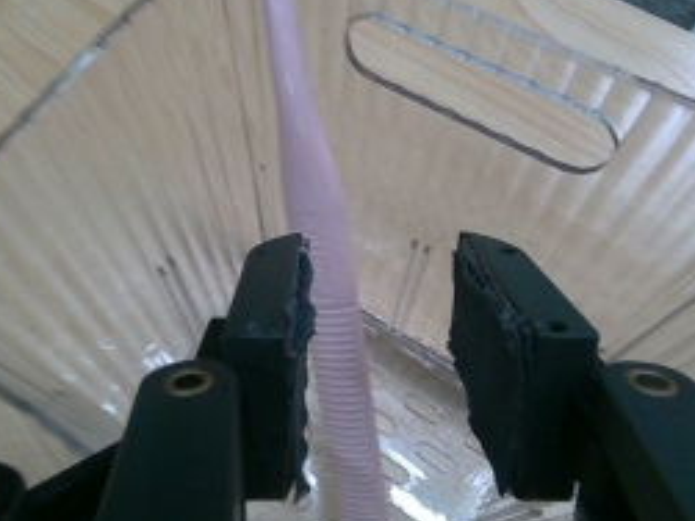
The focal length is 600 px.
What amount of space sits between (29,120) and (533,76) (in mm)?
207

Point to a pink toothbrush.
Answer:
(319, 214)

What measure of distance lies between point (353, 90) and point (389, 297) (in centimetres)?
9.7

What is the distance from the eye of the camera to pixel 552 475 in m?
0.079

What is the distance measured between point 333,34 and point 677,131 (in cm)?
14.7

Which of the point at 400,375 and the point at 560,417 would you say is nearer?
the point at 560,417

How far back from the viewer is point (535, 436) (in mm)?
77

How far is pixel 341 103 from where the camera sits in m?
0.246

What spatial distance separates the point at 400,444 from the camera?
0.178 metres

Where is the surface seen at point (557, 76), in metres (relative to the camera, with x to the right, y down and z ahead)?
(0.089, -0.079, 0.257)

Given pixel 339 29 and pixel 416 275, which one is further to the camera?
pixel 339 29

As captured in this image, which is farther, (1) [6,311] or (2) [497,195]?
(2) [497,195]

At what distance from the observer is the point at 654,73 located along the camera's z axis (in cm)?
25.9

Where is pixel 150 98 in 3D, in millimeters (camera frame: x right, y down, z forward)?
(-75, -62, 227)

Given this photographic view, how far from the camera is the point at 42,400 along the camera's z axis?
0.180m

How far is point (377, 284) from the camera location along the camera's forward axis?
0.670ft

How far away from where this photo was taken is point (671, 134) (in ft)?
0.791

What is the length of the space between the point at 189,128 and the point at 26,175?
6.3 cm
